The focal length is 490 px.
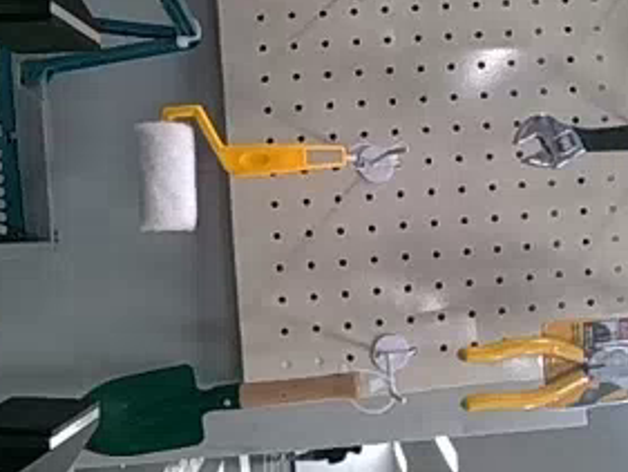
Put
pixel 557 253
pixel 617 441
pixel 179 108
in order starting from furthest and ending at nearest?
pixel 617 441 > pixel 557 253 > pixel 179 108

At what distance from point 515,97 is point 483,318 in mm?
209

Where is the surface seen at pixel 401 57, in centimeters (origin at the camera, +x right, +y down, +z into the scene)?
(8.1, -16.7, 44.2)

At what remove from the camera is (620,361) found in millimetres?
362

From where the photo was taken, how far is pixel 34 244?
12.66 inches

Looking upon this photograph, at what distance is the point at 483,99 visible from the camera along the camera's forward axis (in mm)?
442

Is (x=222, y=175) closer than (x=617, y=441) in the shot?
Yes

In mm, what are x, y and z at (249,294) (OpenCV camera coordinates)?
(-58, 53, 443)

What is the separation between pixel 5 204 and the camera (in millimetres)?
343

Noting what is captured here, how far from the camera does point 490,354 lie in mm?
347

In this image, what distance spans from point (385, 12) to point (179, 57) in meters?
0.20

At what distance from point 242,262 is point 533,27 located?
35.0cm

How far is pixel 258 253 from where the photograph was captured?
44.3 cm

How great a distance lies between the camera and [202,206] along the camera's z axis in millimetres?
480

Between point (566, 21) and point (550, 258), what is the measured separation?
0.23 m

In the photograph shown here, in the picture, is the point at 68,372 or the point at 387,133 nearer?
the point at 387,133

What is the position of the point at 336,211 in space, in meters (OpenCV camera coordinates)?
(0.021, -0.023, 0.442)

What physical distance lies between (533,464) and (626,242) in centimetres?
118.6

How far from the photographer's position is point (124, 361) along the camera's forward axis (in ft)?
1.58

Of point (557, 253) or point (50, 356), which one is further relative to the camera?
point (50, 356)

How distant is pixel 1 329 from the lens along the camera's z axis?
48.5cm

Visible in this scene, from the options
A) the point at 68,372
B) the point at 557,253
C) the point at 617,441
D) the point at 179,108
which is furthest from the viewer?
the point at 617,441

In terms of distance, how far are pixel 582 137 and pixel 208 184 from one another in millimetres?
331
